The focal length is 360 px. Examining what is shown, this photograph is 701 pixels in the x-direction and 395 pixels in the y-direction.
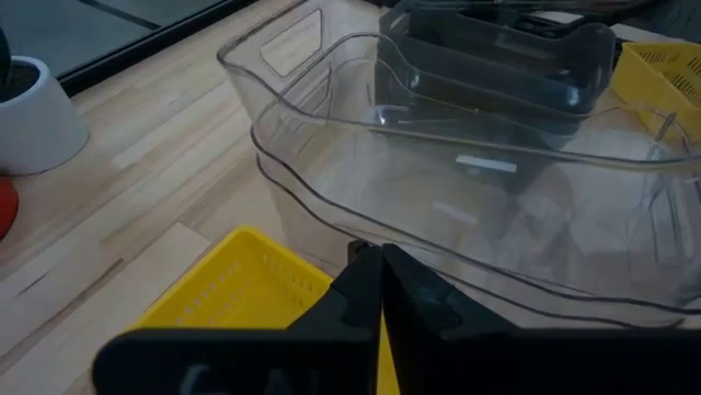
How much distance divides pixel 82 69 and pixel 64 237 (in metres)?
0.252

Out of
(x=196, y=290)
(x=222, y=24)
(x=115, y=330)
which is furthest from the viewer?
(x=222, y=24)

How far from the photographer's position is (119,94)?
1.417 feet

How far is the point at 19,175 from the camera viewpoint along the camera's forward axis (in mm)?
344

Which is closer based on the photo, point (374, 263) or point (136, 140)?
point (374, 263)

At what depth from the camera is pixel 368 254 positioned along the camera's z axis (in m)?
0.095

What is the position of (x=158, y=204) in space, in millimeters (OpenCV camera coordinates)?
(-184, 3, 333)

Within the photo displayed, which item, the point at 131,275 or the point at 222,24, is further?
the point at 222,24

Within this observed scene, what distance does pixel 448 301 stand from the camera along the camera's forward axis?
69 mm

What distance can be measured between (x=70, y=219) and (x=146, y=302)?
0.120 metres

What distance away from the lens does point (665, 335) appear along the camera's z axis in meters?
0.035

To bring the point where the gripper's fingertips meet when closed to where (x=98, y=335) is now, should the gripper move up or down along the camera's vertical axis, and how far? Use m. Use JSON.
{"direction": "down", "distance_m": 0.079}

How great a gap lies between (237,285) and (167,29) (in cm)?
44.8

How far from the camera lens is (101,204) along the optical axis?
32.8cm

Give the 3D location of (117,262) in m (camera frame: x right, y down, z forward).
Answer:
(-0.197, 0.051, 0.293)

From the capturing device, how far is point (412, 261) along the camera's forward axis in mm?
90

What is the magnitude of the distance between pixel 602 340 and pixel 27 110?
432mm

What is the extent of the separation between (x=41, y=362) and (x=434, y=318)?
1.003ft

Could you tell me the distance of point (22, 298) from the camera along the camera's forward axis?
0.269 meters

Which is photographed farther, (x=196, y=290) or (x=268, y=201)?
(x=268, y=201)

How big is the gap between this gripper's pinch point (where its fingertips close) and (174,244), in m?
0.259

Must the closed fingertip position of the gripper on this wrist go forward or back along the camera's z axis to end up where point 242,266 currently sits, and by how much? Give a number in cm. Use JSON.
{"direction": "forward", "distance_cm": 14.4}

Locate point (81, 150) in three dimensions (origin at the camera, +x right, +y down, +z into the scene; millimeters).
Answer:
(-286, -53, 369)

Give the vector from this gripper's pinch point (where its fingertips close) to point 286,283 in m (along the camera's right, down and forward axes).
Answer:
(-0.058, 0.040, 0.147)

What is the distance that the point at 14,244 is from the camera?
297mm

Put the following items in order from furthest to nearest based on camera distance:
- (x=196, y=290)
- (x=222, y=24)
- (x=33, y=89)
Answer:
(x=222, y=24) → (x=33, y=89) → (x=196, y=290)

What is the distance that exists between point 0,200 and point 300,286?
285mm
